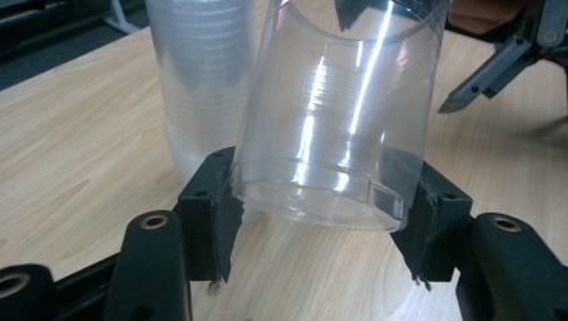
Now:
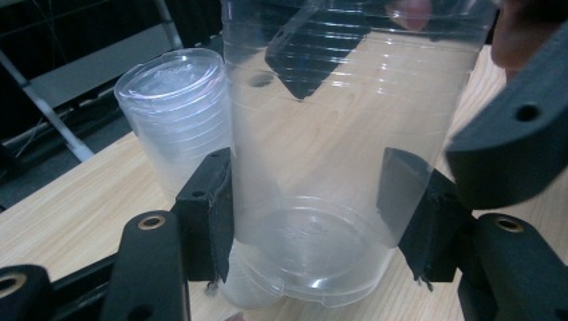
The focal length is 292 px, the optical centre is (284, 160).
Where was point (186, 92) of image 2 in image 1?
out of view
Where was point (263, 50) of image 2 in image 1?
out of view
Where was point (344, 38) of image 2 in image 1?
out of view
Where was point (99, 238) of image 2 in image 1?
[47, 168]
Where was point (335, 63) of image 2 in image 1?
out of view
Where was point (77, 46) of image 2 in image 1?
out of view
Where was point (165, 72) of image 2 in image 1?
out of view
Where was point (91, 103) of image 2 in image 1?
out of view
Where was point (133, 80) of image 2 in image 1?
out of view
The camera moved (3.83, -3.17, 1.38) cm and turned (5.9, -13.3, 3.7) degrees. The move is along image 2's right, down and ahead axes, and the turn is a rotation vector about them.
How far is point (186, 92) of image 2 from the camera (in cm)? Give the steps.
Match in image 1: out of view, so can't triangulate
Estimated depth ~ 11.7 cm
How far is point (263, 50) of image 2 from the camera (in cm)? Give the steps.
Match in image 1: out of view, so can't triangulate
Estimated depth ~ 6.0 cm
